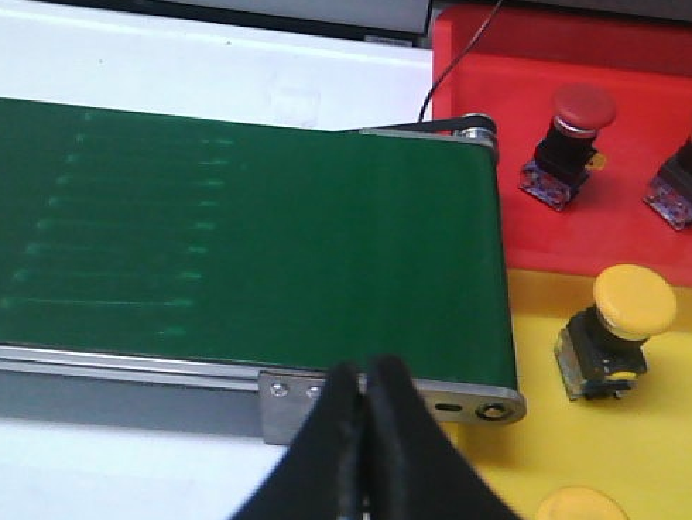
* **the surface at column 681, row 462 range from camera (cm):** 35.2
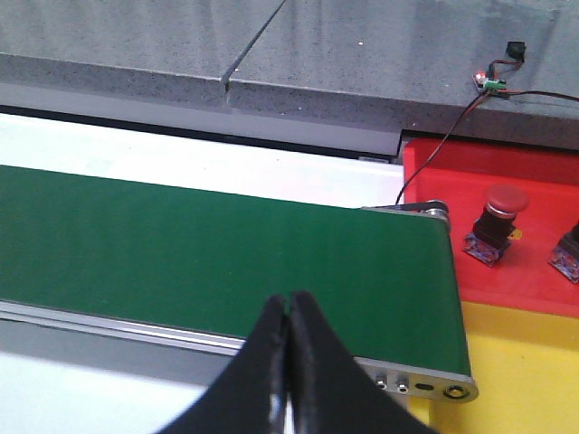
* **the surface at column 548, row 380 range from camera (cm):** 35.3
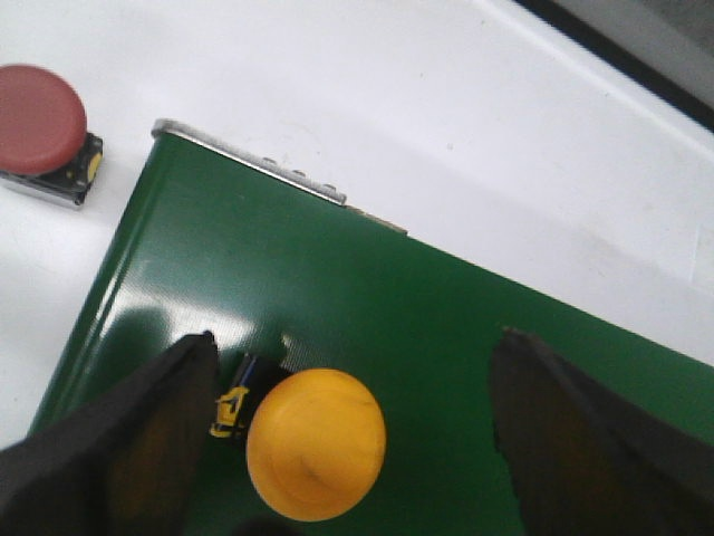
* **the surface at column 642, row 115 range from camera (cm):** 40.9
